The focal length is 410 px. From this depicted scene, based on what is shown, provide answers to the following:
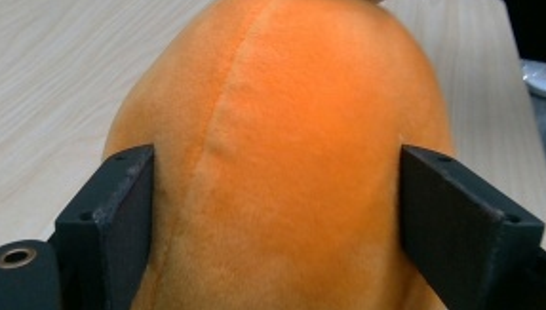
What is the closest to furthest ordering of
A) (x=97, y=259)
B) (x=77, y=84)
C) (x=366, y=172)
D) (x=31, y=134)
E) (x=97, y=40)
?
(x=97, y=259), (x=366, y=172), (x=31, y=134), (x=77, y=84), (x=97, y=40)

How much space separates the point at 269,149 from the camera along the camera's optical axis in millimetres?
80

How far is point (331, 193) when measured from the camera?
8.0 cm

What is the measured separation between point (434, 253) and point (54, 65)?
0.911 ft

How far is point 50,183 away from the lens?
19.9cm

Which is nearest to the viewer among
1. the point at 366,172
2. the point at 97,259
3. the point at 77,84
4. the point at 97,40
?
the point at 97,259

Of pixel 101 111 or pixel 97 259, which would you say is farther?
pixel 101 111

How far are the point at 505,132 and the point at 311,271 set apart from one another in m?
0.232

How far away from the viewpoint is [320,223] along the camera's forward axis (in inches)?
3.09

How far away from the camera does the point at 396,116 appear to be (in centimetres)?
9.4

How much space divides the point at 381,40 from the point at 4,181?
0.631 ft

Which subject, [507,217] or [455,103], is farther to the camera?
[455,103]

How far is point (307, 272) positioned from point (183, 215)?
25mm

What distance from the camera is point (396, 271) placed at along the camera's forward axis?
0.085 meters

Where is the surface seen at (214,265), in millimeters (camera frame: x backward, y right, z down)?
(-75, -11, 20)

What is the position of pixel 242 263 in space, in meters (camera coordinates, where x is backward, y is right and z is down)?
(-0.075, -0.006, 0.020)

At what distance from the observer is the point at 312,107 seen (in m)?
0.084

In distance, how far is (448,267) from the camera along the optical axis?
0.076m

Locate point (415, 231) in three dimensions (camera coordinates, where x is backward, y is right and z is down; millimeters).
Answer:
(-84, 28, 15)

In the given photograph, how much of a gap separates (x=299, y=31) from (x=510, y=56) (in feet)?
1.000

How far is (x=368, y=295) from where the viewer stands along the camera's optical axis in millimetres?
80

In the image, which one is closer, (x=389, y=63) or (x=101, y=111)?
(x=389, y=63)

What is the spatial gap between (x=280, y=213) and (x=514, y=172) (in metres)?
0.207
